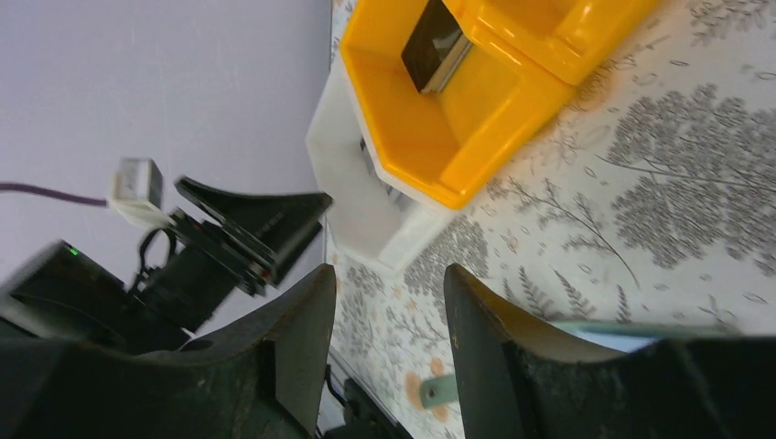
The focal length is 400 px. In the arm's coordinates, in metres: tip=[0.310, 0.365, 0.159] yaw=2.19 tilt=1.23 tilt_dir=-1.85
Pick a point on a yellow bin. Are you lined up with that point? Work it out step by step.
Yellow bin: at (448, 134)
Where the gripper would land if it went straight down: (622, 248)
Offset right in the image ≈ -0.138 m
Offset up in the image ≈ 0.084 m
Image right, in the arm's axes = (cos(yaw), sin(yaw)) = (cos(2.19), sin(2.19)) = (-0.580, 0.814)
Image up, in the arm's axes = (-sin(yaw), cos(yaw)) = (-0.814, -0.580)
Move = offset right × image right + offset up × image up = -0.138 × (-0.580, 0.814) + 0.084 × (-0.814, -0.580) = (0.012, -0.161) m
Goal = tip + move = (0.310, 0.365) + (0.012, -0.161) = (0.322, 0.204) m
Distance to move = √(0.012² + (-0.161)²) = 0.161 m
Lined up (within 0.02 m)? 0.161 ≥ 0.02, so no
